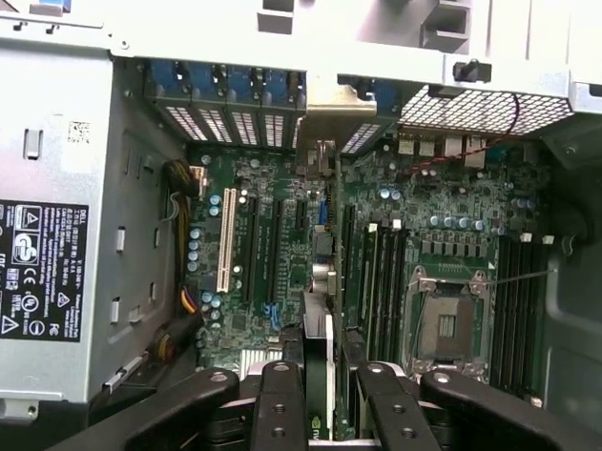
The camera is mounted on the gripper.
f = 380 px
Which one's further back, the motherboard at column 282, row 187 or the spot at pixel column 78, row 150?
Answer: The motherboard at column 282, row 187.
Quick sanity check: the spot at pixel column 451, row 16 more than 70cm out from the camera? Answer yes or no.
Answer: No.
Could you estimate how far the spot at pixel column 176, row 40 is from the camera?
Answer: 17.3cm.
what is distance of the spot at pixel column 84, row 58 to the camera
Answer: 17.5cm.
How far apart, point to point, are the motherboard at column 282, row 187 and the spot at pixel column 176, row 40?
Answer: 16.7cm.
